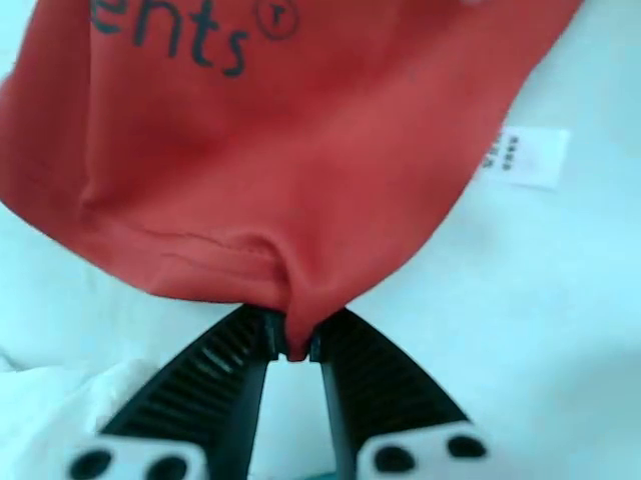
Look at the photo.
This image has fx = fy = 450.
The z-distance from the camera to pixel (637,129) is 141mm.
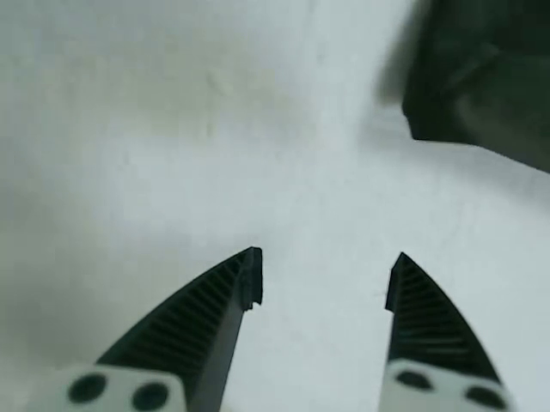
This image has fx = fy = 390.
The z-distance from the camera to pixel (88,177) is 177mm.
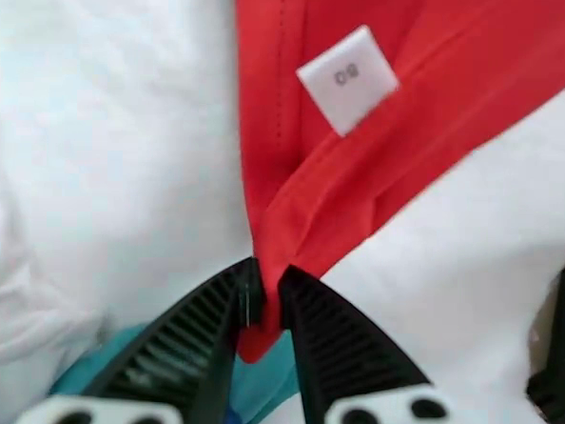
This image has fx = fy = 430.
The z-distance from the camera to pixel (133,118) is 138mm.
